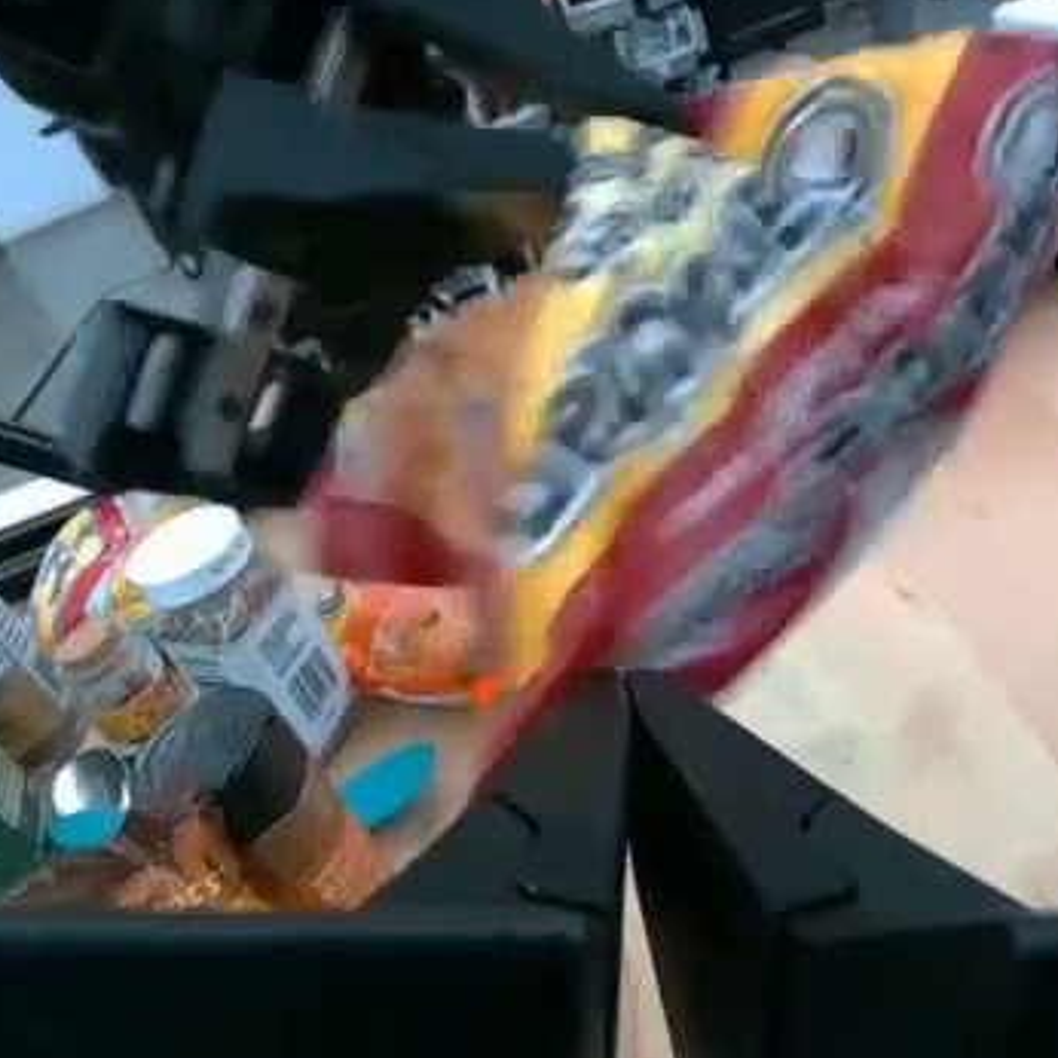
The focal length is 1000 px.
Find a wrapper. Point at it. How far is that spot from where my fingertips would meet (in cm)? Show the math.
Where the fingertips would meet: at (617, 706), depth ≈ 10.9 cm
Wrapper: at (643, 444), depth ≈ 11.7 cm
Forward = object depth - fingertip depth = 11.7 - 10.9 = 0.8 cm
Right of the fingertips ≈ 0.4 cm
Down from the fingertips ≈ -2.9 cm
Total distance = sqrt(forward^2 + right^2 + down^2) = sqrt(0.8^2 + 0.4^2 + (-2.9)^2) = 3.0 cm
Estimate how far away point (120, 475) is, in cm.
19.8
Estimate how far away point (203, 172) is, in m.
0.172
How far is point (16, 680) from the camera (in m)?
0.448
